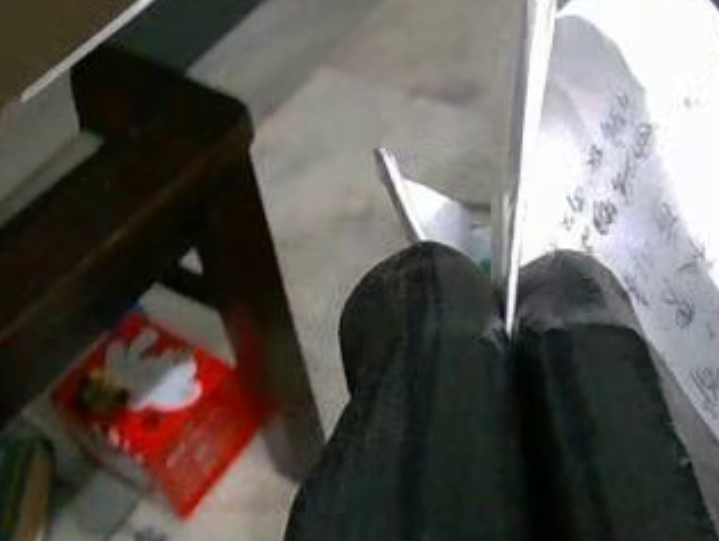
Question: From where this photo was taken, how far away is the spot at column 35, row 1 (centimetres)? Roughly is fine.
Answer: 40 centimetres.

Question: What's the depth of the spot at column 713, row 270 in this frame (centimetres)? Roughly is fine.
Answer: Roughly 12 centimetres.

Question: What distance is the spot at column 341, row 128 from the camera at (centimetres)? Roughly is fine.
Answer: The depth is 118 centimetres.

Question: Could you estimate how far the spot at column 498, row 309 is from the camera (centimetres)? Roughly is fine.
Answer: It's about 9 centimetres away.

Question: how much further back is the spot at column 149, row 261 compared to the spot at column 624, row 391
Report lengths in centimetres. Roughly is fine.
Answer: Estimated 47 centimetres.

